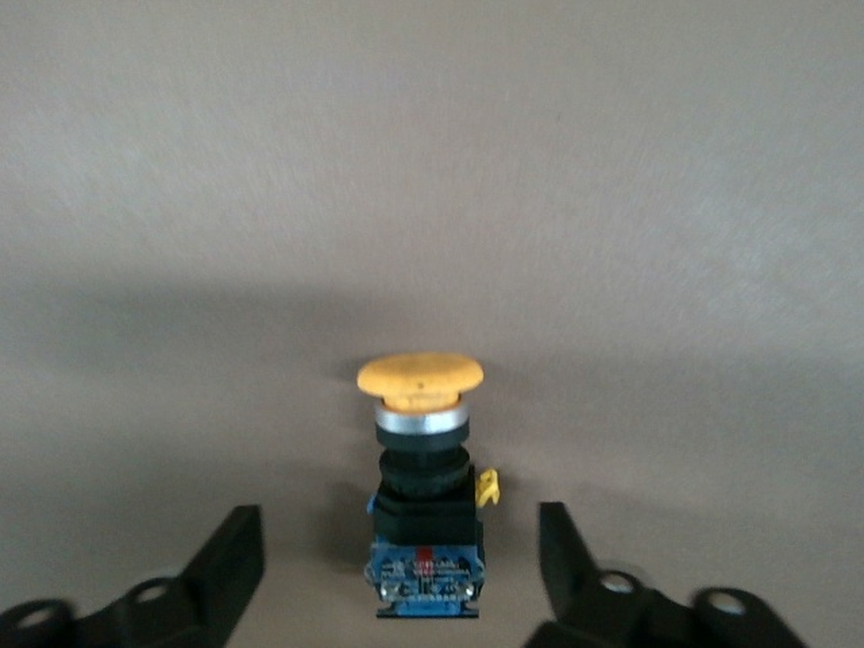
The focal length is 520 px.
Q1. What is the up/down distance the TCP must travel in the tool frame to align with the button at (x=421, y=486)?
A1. The button at (x=421, y=486) is 13 mm up.

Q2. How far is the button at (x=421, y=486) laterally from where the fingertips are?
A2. For the button at (x=421, y=486): 7 mm right.

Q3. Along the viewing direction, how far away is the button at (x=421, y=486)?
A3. Roughly 155 mm.

